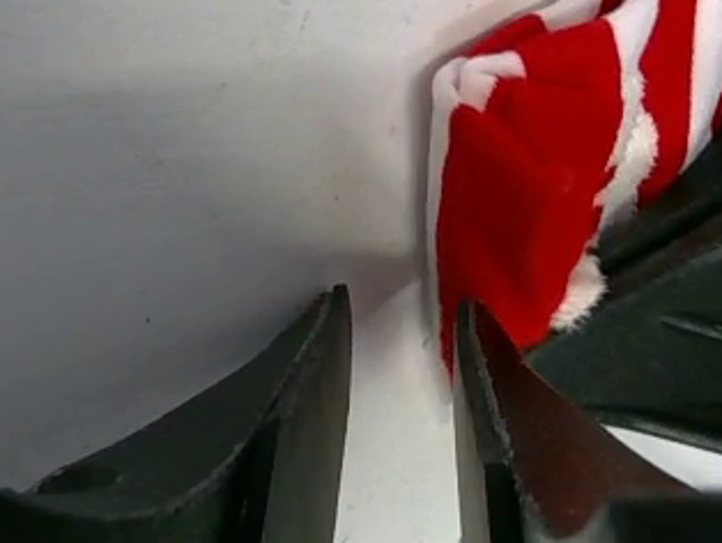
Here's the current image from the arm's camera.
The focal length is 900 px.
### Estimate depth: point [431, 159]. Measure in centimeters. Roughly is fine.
It's 15 centimeters away.

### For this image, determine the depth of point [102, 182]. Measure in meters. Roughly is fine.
Roughly 0.11 meters.

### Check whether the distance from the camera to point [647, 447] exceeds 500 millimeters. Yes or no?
no

